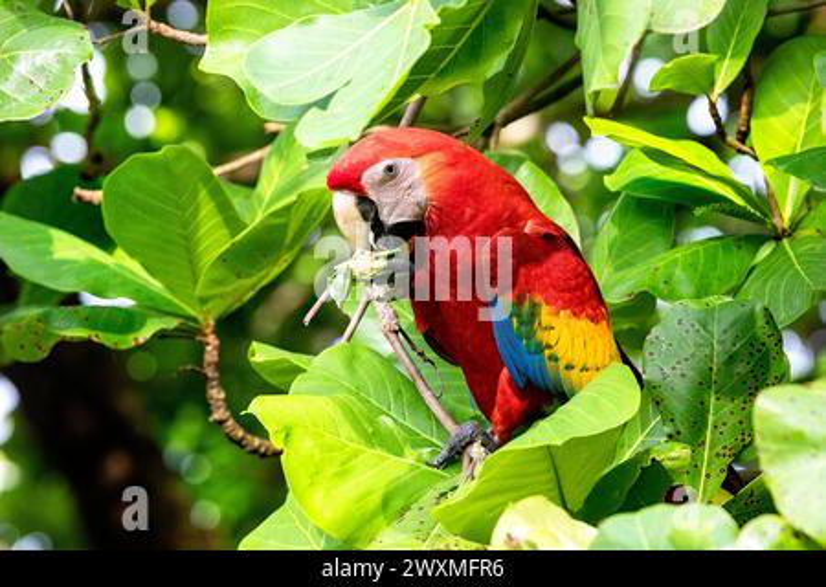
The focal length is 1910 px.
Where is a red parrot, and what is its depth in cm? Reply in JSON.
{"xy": [540, 272], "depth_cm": 191.0}
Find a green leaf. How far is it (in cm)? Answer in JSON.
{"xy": [549, 457], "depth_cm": 156.6}
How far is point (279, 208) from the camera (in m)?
2.02
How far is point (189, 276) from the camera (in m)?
2.11
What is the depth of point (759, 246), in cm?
196.6
